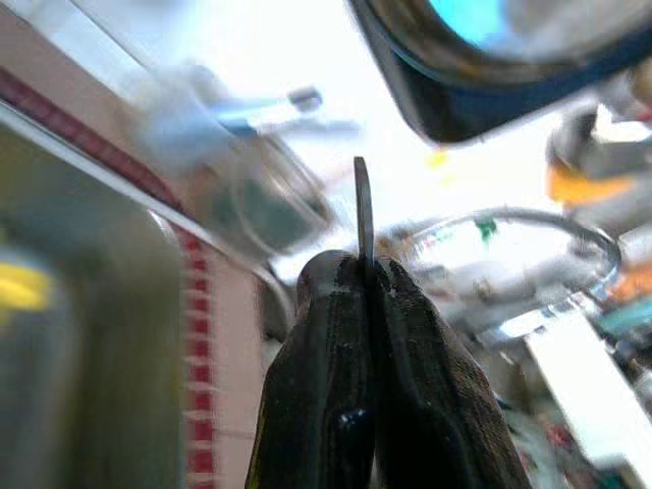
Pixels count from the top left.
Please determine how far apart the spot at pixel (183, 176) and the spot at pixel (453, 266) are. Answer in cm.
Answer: approx 39.6 centimeters
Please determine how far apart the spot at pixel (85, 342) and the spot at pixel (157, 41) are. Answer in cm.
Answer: approx 26.6 centimeters
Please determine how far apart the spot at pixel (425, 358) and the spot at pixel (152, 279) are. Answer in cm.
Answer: approx 33.5 centimeters
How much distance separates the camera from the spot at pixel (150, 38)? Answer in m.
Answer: The spot at pixel (150, 38) sits about 0.329 meters away.
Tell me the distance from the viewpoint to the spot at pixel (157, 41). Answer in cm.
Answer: Roughly 33.2 centimeters.
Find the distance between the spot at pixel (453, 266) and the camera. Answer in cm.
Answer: 59.5 centimeters or so.
